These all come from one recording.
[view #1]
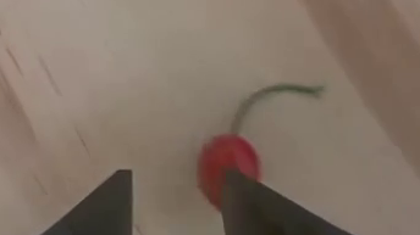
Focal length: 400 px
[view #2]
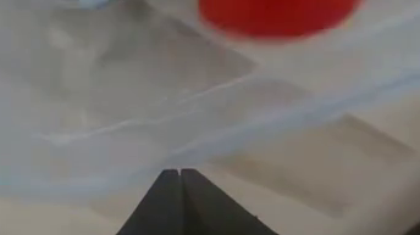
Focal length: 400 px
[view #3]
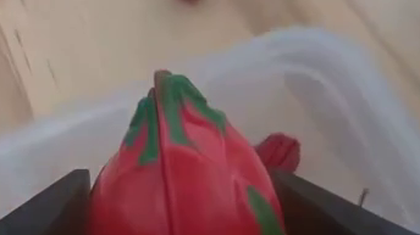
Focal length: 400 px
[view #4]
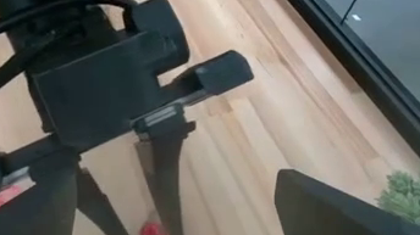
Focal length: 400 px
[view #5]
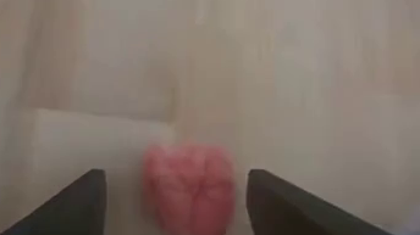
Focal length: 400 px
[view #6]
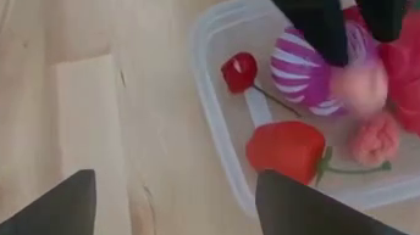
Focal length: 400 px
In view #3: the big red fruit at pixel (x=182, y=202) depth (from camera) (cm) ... 8
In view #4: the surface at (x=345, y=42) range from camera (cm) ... 50
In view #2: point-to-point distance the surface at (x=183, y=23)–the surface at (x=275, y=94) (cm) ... 4
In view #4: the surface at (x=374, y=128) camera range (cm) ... 44
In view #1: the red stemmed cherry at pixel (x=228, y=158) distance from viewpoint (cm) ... 14
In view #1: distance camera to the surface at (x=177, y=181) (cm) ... 15
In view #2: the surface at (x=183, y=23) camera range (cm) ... 12
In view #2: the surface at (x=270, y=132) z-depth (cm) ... 16
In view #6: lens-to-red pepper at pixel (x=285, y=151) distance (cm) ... 23
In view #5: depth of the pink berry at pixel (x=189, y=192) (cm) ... 11
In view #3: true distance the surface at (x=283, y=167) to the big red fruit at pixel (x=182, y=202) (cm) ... 10
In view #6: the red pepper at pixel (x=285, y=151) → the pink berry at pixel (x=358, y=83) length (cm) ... 5
